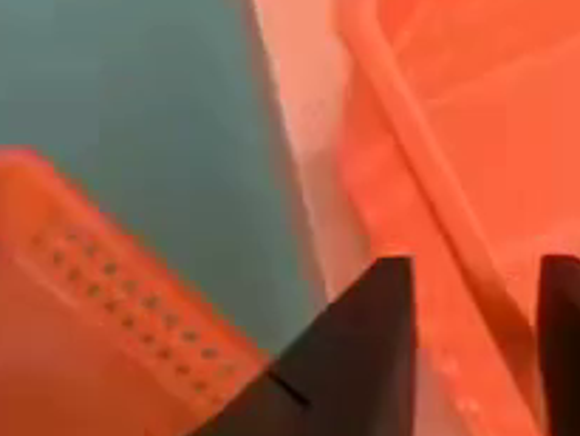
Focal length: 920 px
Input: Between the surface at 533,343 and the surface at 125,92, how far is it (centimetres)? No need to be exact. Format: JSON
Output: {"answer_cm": 23}
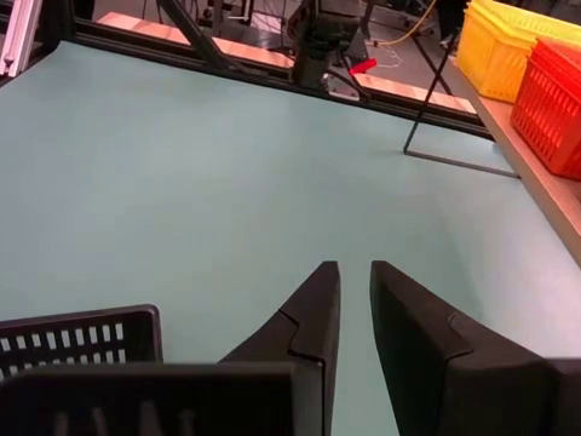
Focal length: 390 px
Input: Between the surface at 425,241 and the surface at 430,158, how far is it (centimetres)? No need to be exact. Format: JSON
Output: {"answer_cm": 18}
